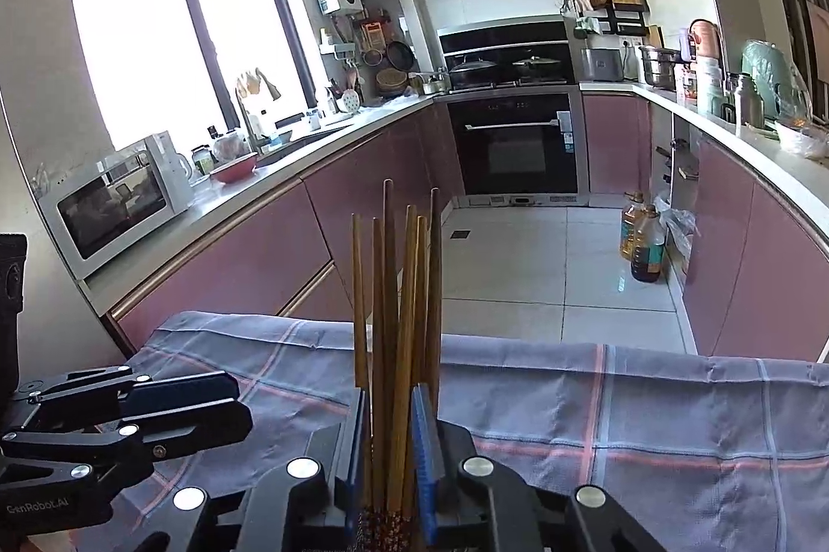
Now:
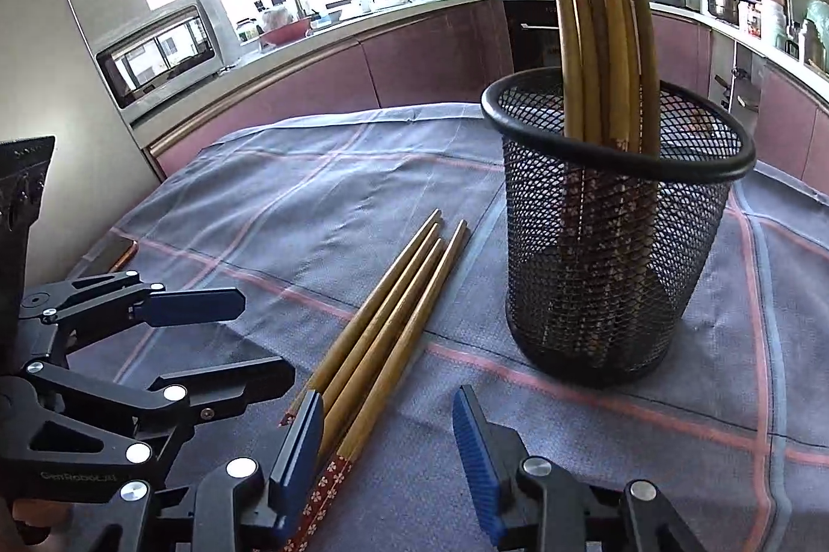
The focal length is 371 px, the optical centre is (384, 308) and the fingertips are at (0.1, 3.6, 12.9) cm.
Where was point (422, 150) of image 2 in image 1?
[318, 392]
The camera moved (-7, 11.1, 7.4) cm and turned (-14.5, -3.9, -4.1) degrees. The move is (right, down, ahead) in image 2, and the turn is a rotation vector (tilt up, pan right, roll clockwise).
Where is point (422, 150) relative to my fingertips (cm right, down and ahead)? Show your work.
Same point in image 1: (318, 392)
Lens distortion: too large to triangulate
Depth ≈ 26.9 cm
Right of the camera ≈ 3.0 cm
Down from the camera ≈ -12.4 cm
From the fingertips = (right, down, depth) - fingertips = (3.0, -12.4, 26.9) - (0.1, 3.6, 12.9) = (2.9, -16.0, 14.0) cm
Between the fingers? no
